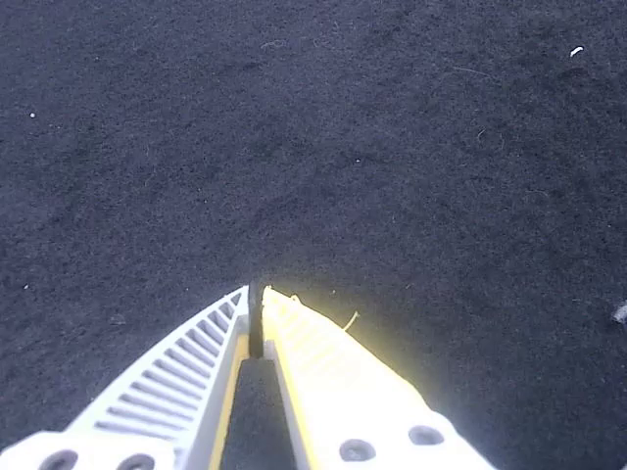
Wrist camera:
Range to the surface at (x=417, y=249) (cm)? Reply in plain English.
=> The surface at (x=417, y=249) appears at a camera distance of 16.9 centimetres.
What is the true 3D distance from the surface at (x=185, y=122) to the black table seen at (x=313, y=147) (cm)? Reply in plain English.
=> The Euclidean distance from the surface at (x=185, y=122) to the black table seen at (x=313, y=147) measures 5.6 centimetres.
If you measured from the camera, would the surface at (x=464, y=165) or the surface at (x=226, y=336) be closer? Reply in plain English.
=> Measured from the camera, the closer of the surface at (x=464, y=165) and the surface at (x=226, y=336) is the surface at (x=226, y=336).
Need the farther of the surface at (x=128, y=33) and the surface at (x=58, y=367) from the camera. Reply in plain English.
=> Comparing how far the surface at (x=128, y=33) and the surface at (x=58, y=367) are from the camera, the farther is the surface at (x=128, y=33).
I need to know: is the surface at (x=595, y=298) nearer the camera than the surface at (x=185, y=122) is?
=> yes
